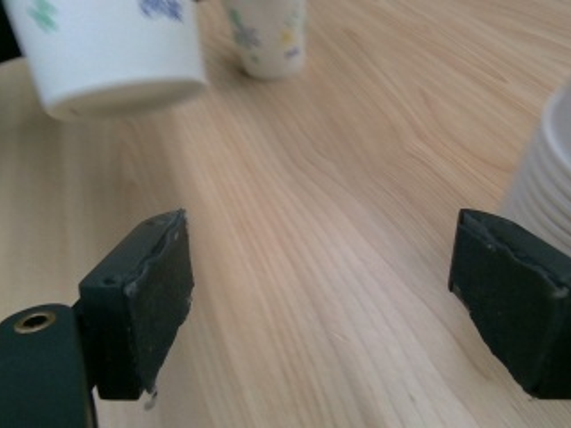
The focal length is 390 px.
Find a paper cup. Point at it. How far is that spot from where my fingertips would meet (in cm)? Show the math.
Where the fingertips would meet: pixel (320, 236), depth ≈ 11.2 cm
Paper cup: pixel (111, 50), depth ≈ 11.2 cm
Ahead = object depth - fingertip depth = 11.2 - 11.2 = 0.0 cm
Right of the fingertips ≈ -6.0 cm
Down from the fingertips ≈ -5.4 cm
Distance = √(ahead² + right² + down²) = √(0.0² + (-6.0)² + (-5.4)²) = 8.1 cm
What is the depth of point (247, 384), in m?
0.18
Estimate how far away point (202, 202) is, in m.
0.25
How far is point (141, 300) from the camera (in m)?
0.07
